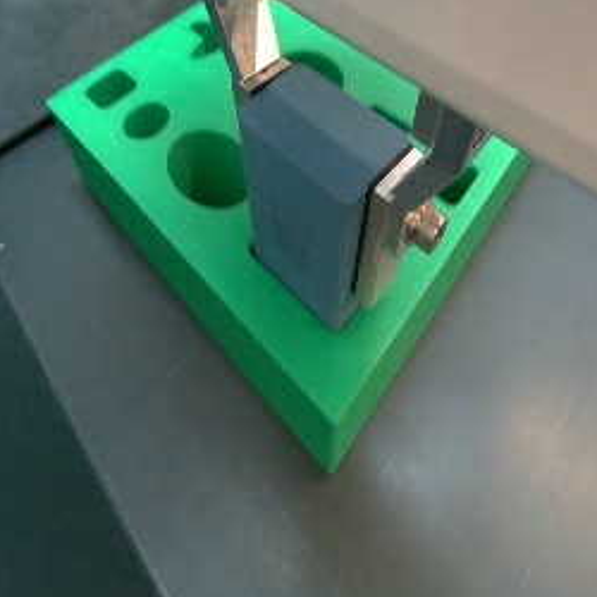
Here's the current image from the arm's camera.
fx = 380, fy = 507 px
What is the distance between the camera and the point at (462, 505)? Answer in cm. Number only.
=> 16.5
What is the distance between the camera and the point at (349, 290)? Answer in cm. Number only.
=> 13.3
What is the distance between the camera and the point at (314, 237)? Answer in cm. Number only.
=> 12.2
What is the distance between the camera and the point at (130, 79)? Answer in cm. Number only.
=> 24.2
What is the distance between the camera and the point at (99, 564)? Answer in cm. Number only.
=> 13.8
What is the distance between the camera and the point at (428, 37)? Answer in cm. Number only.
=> 6.4
